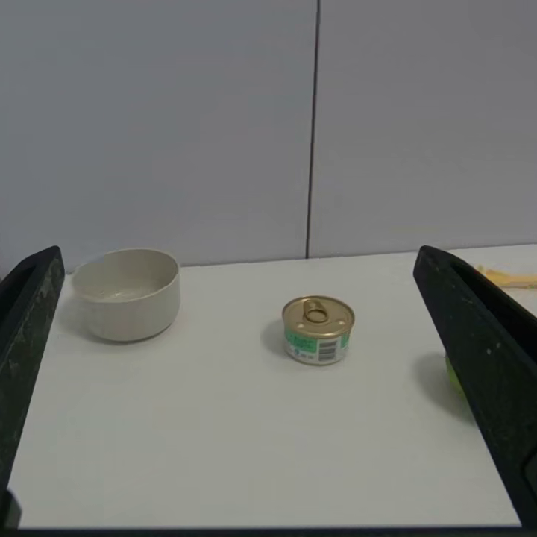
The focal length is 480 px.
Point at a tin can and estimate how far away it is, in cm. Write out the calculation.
Pixel: (318, 329)
Endpoints: (284, 330), (351, 330)
Apparent span = 351 - 284 = 67 px
True span ≈ 5.9 cm
Distance = focal length · true span / apparent span = 480 · 5.9 / 67 = 42.3 cm
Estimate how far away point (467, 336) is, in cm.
9.9
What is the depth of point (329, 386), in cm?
41.9
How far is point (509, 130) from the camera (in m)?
0.55
